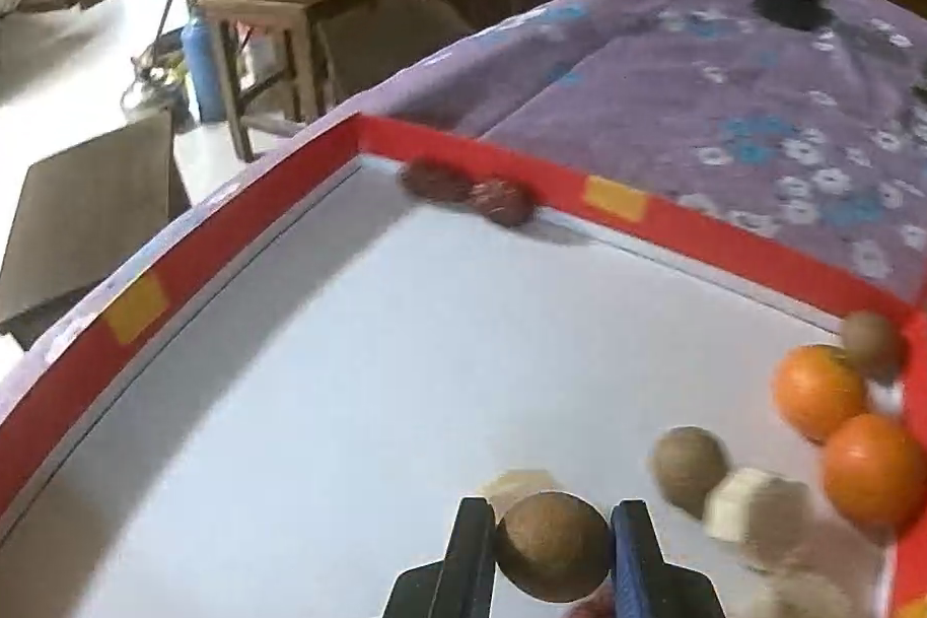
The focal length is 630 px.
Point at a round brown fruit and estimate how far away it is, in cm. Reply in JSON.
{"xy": [554, 541], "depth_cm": 11.0}
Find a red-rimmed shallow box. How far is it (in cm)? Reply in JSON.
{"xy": [227, 459], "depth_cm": 17.0}
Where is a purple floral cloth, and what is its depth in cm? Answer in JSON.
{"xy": [649, 78], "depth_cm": 35.7}
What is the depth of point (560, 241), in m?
0.249
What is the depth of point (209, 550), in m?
0.151
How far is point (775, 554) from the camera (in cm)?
14.9
